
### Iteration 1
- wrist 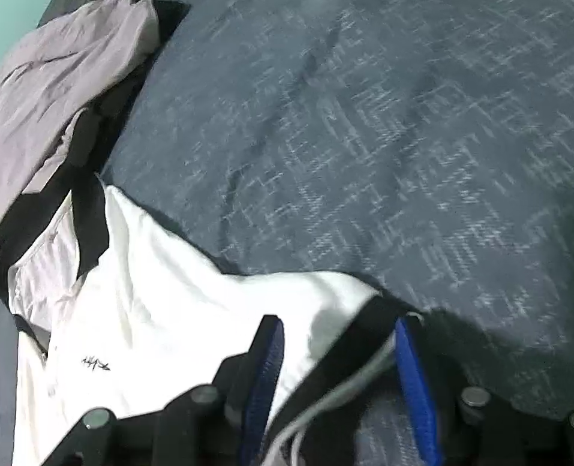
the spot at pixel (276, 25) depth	0.258 m
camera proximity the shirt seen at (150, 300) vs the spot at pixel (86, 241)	The shirt seen at (150, 300)
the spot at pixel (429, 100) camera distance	0.151 m
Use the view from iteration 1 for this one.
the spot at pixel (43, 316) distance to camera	0.360 m
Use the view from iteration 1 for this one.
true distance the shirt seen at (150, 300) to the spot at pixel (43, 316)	0.248 m

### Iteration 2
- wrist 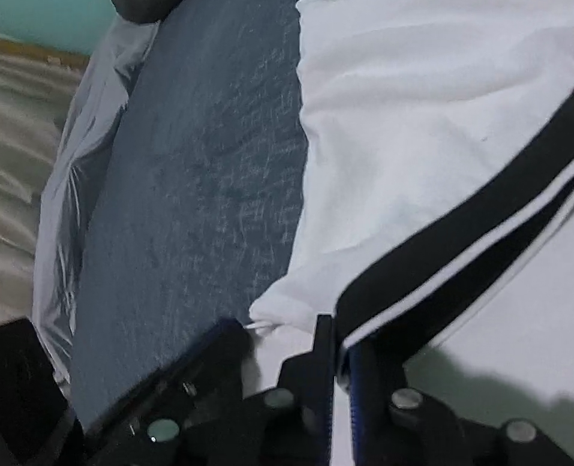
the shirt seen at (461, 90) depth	0.111 m
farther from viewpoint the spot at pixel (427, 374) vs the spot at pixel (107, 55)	The spot at pixel (107, 55)
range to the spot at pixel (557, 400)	0.071 m

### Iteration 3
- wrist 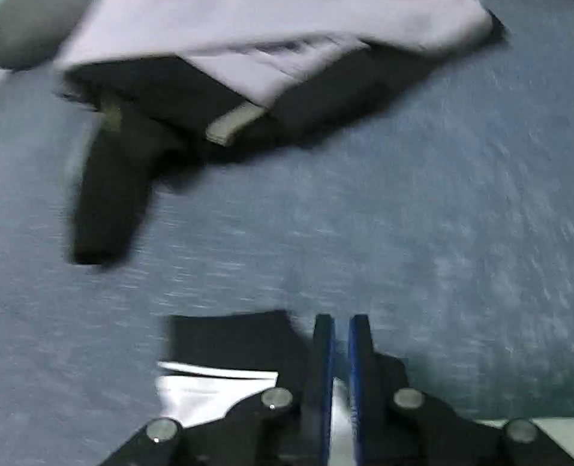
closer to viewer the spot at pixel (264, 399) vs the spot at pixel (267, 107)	The spot at pixel (264, 399)
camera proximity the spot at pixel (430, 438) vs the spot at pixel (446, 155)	The spot at pixel (430, 438)
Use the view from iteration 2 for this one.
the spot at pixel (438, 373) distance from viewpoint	0.104 m
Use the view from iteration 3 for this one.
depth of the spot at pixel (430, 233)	0.212 m
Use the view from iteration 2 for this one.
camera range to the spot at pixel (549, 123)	0.084 m
